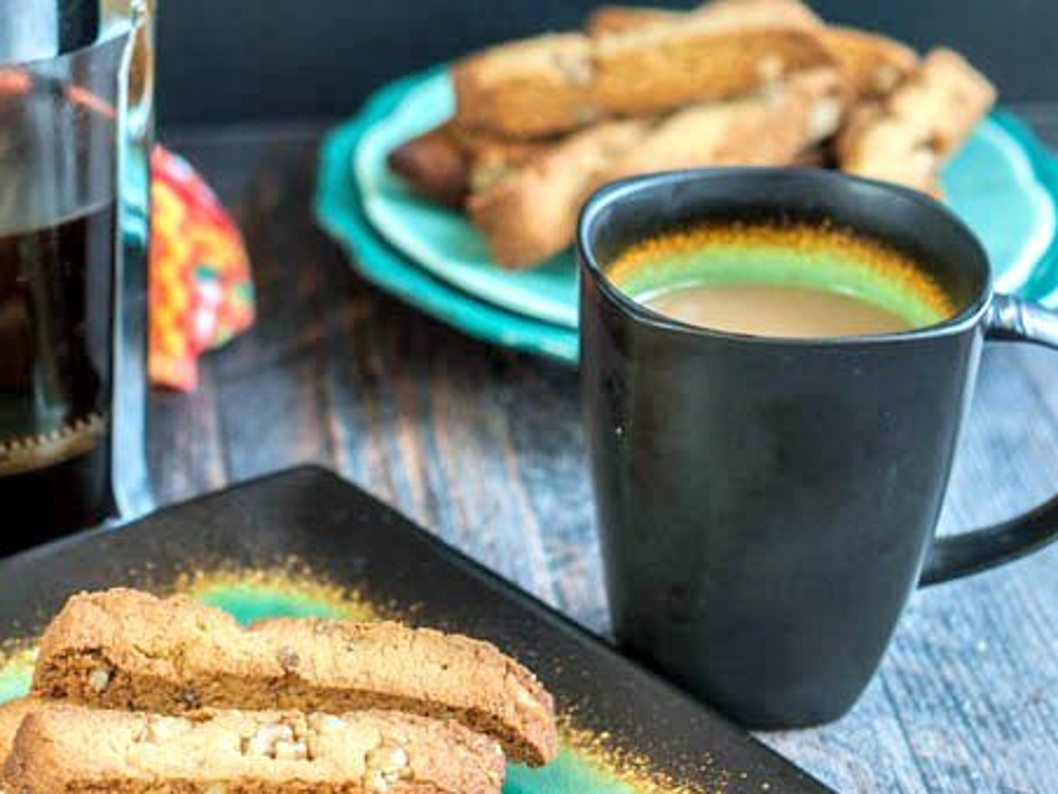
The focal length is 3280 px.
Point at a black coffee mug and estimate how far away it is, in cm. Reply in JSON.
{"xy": [794, 450], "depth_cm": 67.4}
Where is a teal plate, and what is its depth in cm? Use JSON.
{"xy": [548, 293], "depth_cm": 84.8}
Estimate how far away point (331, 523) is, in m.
0.74
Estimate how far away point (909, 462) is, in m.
0.68
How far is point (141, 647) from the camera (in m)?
0.66
